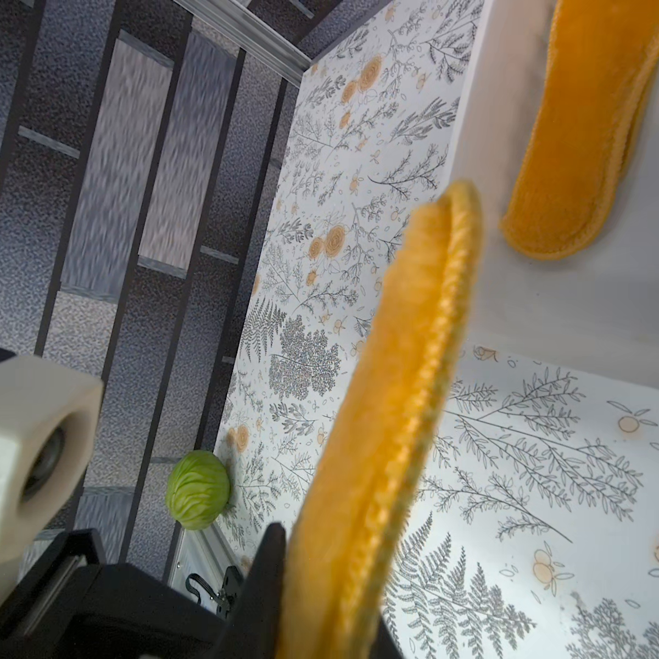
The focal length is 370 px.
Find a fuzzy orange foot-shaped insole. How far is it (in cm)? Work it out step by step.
Pixel: (609, 37)
Edges: (542, 101), (636, 138)
Size in the image = sqrt((636 - 542)^2 + (138 - 101)^2) = 101 px
Actual size ≈ 6.1 cm
Depth = focal length * actual size / size in the image = 370 * 6.1 / 101 = 22.3 cm
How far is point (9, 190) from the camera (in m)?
0.491
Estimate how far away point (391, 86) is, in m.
0.422
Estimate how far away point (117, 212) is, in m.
0.561
